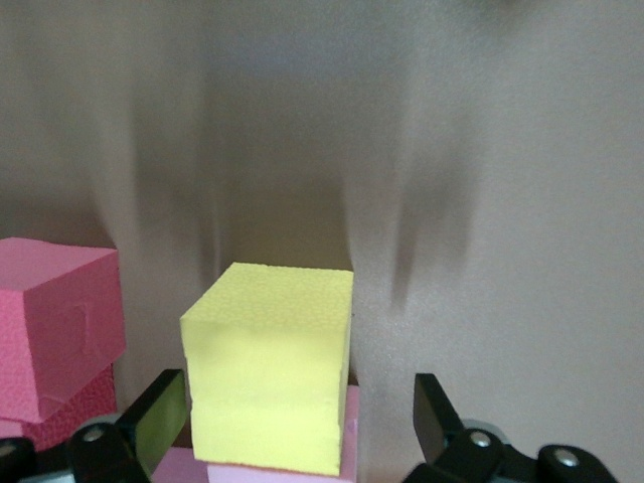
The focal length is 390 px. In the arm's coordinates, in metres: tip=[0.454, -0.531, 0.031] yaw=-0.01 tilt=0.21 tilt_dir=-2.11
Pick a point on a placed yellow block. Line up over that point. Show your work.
Placed yellow block: at (272, 367)
Where the gripper would land: (300, 393)
Error right in the picture: about -0.006 m
Error up in the picture: about 0.025 m
Picture right, in the arm's axes = (cos(yaw), sin(yaw)) = (cos(-0.01), sin(-0.01)) = (1.000, -0.010)
Picture up, in the arm's axes = (-sin(yaw), cos(yaw)) = (0.010, 1.000)
Move = error right * picture right + error up * picture up = -0.006 * (1.000, -0.010) + 0.025 * (0.010, 1.000) = (-0.006, 0.025) m
New position = tip + move = (0.454, -0.531) + (-0.006, 0.025) = (0.448, -0.506) m
Distance to move = sqrt((-0.006)^2 + 0.025^2) = 0.026 m
Already lined up (within 0.02 m)? 0.026 >= 0.02, so no
